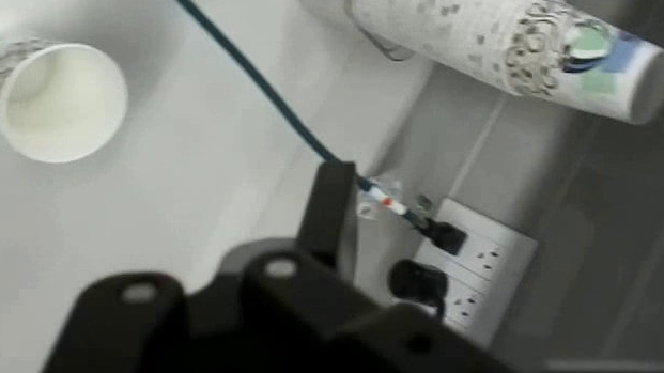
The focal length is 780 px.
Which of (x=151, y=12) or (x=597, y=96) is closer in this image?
(x=597, y=96)

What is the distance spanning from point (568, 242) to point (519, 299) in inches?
2.65

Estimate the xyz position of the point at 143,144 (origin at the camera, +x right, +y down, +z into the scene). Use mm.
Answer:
(-176, -41, 766)

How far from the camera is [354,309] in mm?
104

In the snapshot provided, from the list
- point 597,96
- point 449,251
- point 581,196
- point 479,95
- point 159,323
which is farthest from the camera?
point 479,95

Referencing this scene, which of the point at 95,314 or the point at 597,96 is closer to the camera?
the point at 95,314

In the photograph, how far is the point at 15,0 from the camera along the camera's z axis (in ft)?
2.099

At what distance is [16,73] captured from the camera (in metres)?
0.547

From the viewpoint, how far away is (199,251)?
863 mm

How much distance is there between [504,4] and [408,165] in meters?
0.238

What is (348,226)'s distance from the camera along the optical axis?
5.39 inches

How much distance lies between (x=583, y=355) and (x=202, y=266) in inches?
16.43

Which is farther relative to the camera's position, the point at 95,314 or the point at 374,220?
the point at 374,220

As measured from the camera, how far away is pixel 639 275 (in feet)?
2.076

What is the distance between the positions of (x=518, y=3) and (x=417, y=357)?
56.8cm

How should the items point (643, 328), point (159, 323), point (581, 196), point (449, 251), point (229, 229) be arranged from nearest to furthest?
point (159, 323) → point (643, 328) → point (581, 196) → point (449, 251) → point (229, 229)

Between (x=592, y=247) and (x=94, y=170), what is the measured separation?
451 millimetres

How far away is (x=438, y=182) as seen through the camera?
78.4 cm

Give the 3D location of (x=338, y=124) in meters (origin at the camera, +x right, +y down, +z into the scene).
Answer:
(0.008, -0.070, 0.878)

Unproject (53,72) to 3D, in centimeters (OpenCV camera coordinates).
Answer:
(-19.3, -8.1, 57.0)

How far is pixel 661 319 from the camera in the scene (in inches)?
24.11

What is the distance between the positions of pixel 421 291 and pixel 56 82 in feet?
1.125

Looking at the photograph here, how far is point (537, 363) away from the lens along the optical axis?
0.666 m
